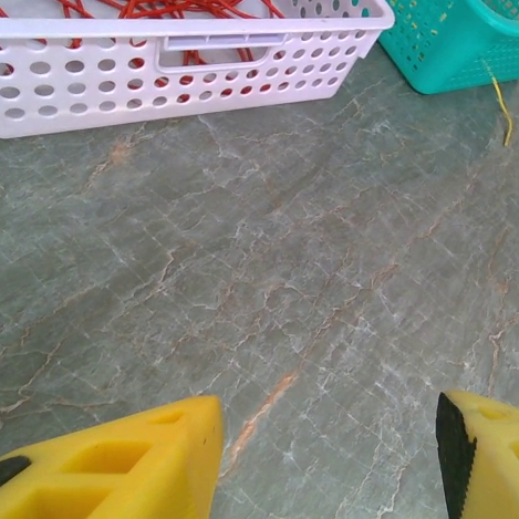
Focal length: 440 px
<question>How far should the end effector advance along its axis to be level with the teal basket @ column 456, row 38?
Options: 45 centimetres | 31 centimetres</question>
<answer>31 centimetres</answer>
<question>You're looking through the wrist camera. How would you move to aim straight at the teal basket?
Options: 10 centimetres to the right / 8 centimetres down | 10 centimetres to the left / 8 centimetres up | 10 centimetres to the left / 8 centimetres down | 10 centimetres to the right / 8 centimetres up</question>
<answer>10 centimetres to the right / 8 centimetres up</answer>
